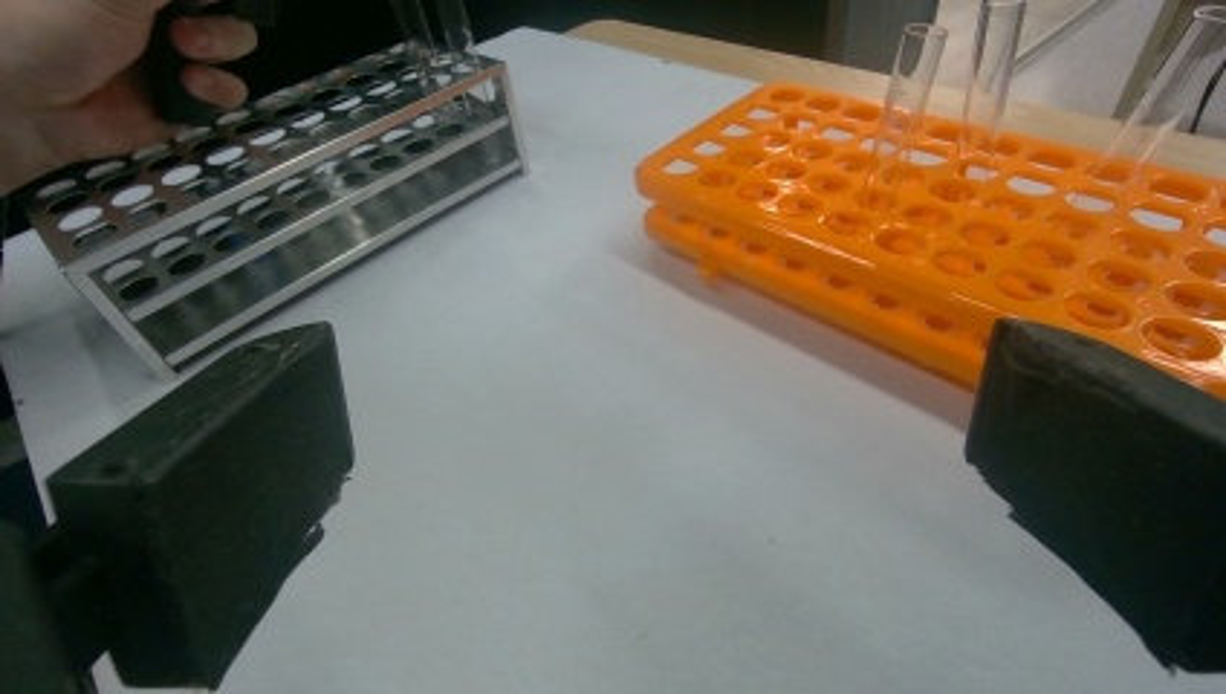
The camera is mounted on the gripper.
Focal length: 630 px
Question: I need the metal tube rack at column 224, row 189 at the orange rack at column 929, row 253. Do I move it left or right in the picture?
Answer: Right

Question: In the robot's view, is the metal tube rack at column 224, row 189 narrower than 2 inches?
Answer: No

